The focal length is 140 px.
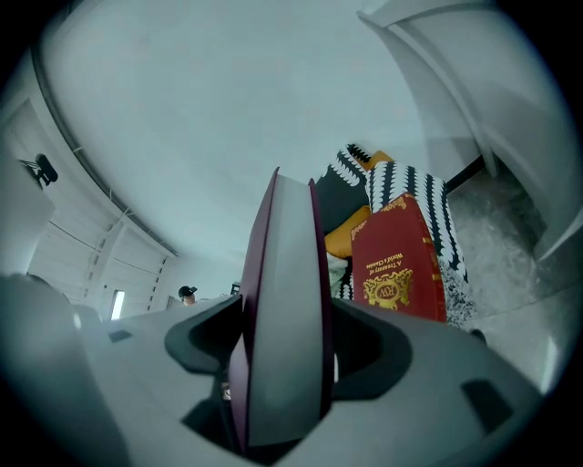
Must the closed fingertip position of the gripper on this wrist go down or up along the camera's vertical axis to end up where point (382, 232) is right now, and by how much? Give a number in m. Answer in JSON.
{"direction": "up", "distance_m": 0.059}

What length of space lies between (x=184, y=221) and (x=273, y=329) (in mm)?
1572

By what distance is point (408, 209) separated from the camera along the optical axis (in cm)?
19.4

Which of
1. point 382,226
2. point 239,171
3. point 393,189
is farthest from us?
point 239,171

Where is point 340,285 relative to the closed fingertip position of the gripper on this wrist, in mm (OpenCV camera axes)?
(275, 193, 521)

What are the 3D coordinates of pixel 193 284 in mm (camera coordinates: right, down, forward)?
(-2236, 1195, 2876)

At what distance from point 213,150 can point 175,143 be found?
22.9 cm

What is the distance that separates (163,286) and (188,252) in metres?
1.371

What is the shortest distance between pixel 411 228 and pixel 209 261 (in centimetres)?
354.9

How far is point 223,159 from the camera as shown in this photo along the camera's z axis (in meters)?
0.577

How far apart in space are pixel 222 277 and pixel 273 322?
11.460ft

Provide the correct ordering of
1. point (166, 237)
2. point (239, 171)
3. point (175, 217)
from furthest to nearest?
point (166, 237) → point (175, 217) → point (239, 171)

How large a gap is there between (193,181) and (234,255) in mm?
1418

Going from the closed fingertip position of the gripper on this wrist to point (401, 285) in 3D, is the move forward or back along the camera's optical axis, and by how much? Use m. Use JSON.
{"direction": "forward", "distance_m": 0.069}

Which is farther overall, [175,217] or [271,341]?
[175,217]

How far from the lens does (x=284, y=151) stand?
509 millimetres

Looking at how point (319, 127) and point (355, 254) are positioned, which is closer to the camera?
point (355, 254)

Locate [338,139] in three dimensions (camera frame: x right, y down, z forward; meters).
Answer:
(0.191, -0.346, 0.420)

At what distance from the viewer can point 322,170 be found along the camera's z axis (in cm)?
55.0

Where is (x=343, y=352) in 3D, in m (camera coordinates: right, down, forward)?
(0.033, 0.066, 0.060)

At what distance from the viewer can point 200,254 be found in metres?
2.422

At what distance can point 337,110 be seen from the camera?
0.334 meters

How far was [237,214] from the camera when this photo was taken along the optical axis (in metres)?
0.988

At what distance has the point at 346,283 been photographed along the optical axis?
594 millimetres

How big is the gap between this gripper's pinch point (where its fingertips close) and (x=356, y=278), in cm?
24.0

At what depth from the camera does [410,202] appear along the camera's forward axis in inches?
7.64

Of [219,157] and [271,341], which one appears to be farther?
[219,157]
